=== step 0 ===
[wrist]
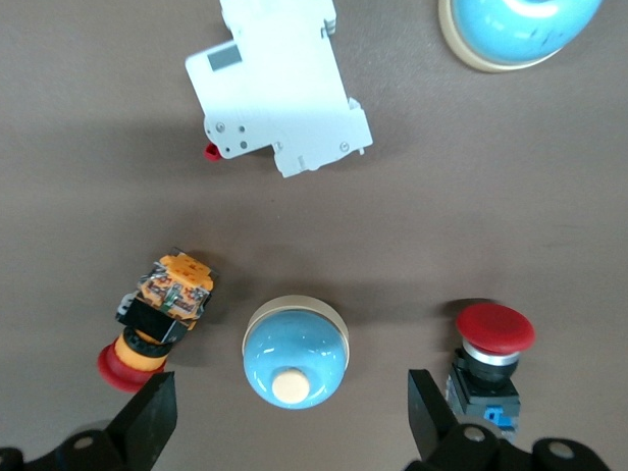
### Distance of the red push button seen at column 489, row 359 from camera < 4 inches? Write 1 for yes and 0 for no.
0

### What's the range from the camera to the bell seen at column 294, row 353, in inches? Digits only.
8.2

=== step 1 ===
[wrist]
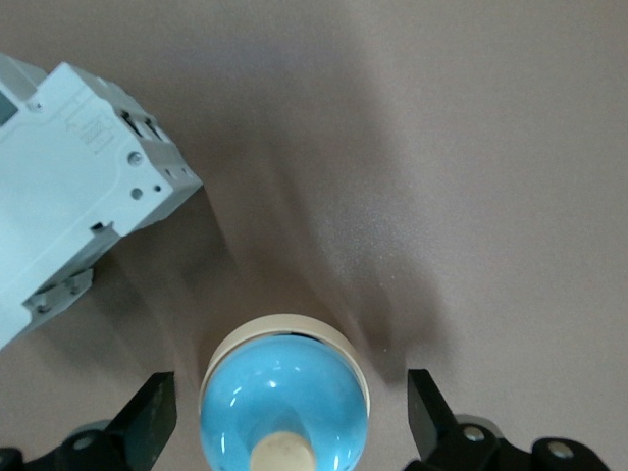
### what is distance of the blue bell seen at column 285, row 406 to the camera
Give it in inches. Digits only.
4.8

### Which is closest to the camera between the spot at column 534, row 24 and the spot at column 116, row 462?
spot at column 116, row 462

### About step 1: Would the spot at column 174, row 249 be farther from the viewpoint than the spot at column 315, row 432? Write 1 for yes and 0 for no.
1

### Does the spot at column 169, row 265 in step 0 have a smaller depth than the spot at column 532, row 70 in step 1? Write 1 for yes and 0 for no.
0

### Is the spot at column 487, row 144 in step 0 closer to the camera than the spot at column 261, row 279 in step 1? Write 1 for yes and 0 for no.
0

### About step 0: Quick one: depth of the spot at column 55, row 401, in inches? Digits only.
10.5

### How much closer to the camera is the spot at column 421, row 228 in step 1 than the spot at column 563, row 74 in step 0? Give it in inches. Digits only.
1.7

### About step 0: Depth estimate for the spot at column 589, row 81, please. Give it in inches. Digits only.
7.6

